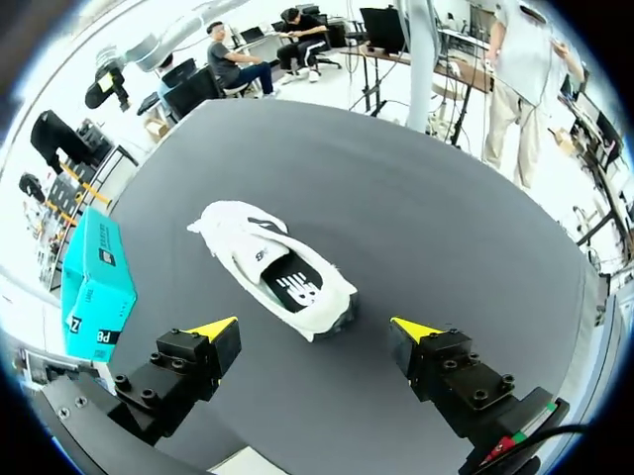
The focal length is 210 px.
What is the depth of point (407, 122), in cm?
76.3
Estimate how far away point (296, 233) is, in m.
0.330
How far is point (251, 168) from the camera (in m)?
0.420
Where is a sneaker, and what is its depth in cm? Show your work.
Location: (300, 287)
Opposite edges: (251, 294), (298, 240)
Size in pixels = √((298 − 251)² + (294 − 240)²) = 72 px
Real size ≈ 8.1 cm
Distance from the camera = focal length × real size / size in pixels = 210 × 8.1 / 72 = 23.6 cm
